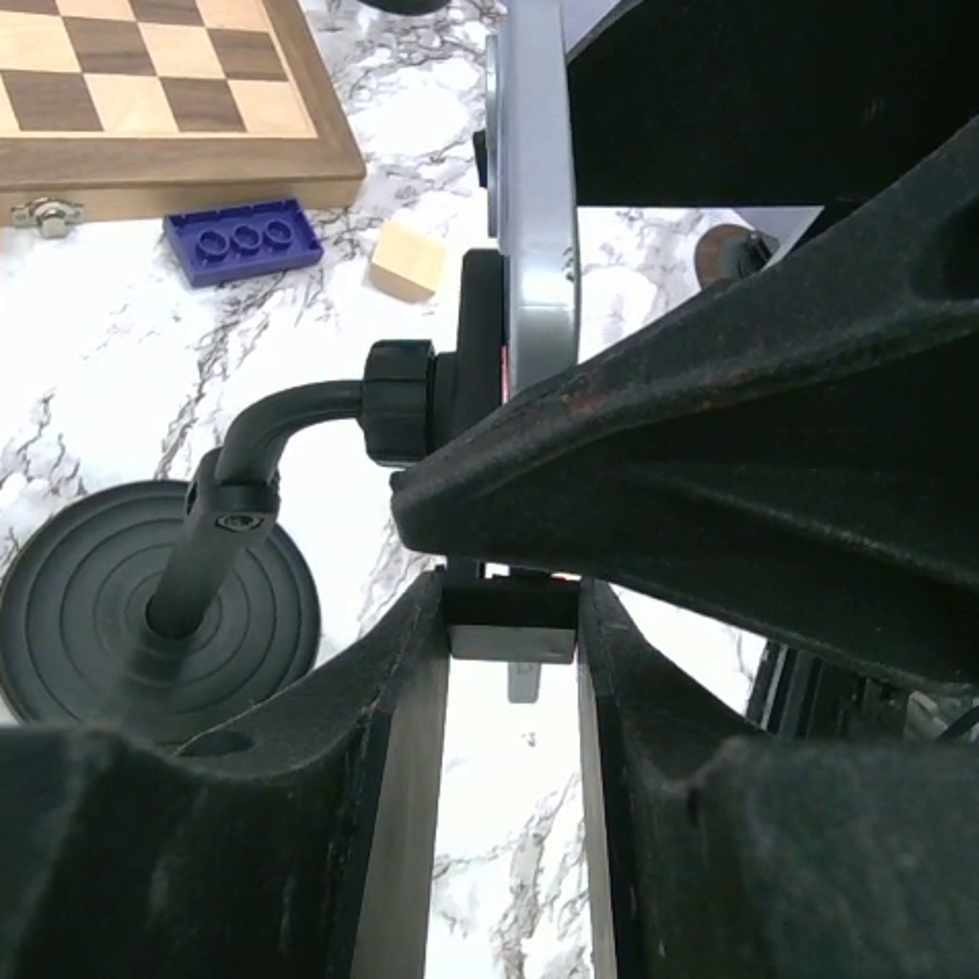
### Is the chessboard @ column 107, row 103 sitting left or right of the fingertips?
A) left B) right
A

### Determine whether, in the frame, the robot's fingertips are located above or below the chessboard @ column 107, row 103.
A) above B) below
B

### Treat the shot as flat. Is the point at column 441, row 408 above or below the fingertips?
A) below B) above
B

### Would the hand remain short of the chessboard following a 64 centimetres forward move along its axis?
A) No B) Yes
A

